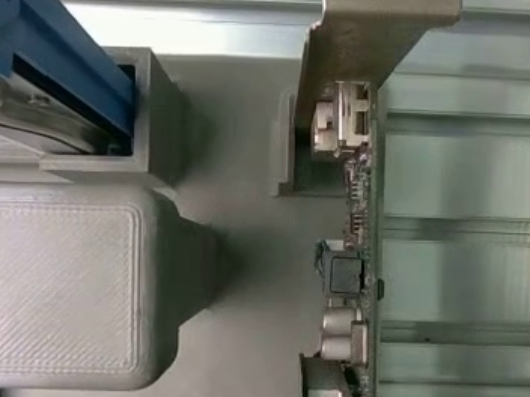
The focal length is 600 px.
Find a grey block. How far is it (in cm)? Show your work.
Pixel: (65, 281)
Opposite edges: (86, 185), (86, 390)
Size in the image = 390 - 185 = 205 px
Actual size ≈ 2.8 cm
Distance from the camera = focal length × actual size / size in the image = 600 × 2.8 / 205 = 8.2 cm
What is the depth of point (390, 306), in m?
0.23
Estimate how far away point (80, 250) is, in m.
0.08
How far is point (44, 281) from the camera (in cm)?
7.9
